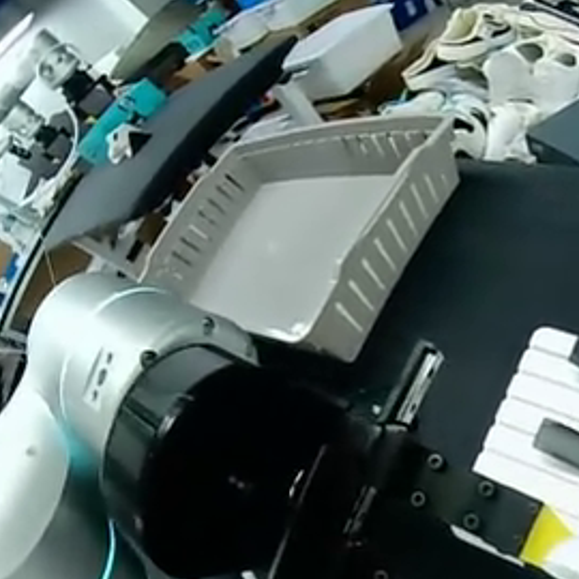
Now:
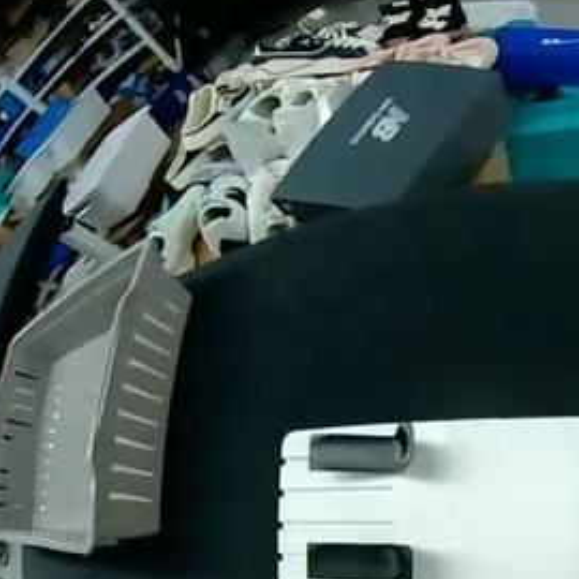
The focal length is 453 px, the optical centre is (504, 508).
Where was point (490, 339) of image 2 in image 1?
out of view
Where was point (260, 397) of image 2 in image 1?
[507, 289]
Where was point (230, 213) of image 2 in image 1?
[473, 130]
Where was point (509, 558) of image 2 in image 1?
out of view
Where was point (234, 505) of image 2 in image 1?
[456, 365]
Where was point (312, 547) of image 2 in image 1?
[547, 422]
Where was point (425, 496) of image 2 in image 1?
out of view
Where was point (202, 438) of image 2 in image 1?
[440, 299]
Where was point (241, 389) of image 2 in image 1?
[496, 274]
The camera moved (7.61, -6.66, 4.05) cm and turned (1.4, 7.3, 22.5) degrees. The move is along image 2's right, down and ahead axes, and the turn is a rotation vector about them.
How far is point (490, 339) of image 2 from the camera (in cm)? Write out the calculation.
In image 1: out of view, so can't triangulate
Estimated depth ~ 25.9 cm
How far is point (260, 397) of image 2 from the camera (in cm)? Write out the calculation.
In image 1: (507, 289)
Lens distortion: too large to triangulate
Estimated depth ~ 27.9 cm
